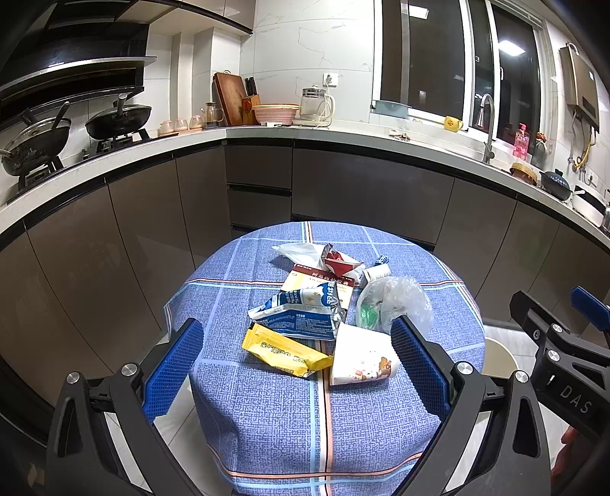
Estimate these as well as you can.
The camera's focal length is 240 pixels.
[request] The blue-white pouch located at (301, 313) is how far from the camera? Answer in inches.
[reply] Around 11.9in.
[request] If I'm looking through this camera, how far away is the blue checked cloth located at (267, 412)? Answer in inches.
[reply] Around 8.6in.
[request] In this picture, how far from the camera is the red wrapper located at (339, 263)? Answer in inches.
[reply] Around 14.5in.
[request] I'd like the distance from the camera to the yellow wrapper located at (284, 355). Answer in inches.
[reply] Around 10.8in.
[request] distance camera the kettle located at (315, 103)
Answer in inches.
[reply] Around 44.9in.
